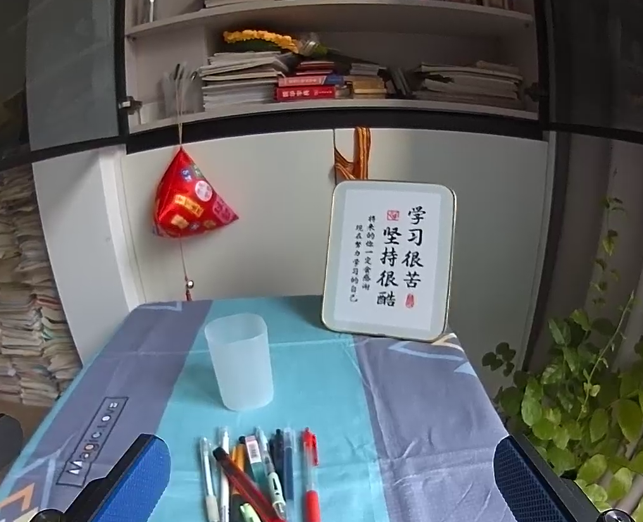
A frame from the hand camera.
point-to-point distance the empty cup at pixel (238, 363)–point (192, 173): 53 centimeters.
farther item, the empty cup at pixel (238, 363) vs point (77, 107): Point (77, 107).
which farther point (53, 169) or point (73, 337): Point (73, 337).
